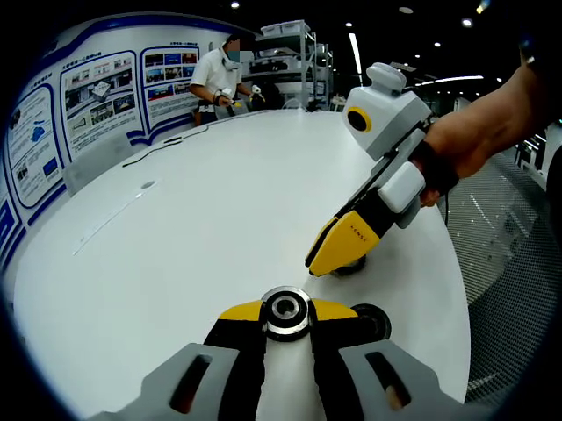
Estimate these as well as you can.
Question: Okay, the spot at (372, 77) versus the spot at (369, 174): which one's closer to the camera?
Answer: The spot at (372, 77).

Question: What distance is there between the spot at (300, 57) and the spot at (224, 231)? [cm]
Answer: Approx. 259.2 cm.

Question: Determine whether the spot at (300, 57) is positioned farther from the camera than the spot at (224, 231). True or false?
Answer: True.

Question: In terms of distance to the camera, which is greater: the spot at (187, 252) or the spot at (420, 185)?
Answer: The spot at (187, 252).

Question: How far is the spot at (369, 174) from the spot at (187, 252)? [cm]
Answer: Approx. 35.1 cm.

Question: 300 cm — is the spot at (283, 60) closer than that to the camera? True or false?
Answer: True.

